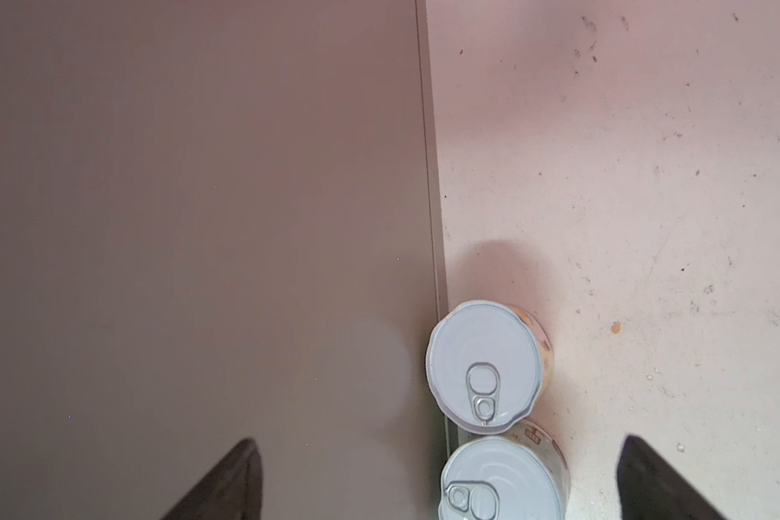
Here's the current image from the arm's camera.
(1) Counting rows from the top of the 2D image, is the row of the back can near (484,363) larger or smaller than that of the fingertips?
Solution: smaller
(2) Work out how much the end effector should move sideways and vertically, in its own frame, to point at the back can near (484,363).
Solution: right: 1.4 inches / down: 4.3 inches
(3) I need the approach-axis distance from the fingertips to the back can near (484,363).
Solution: 5.5 inches
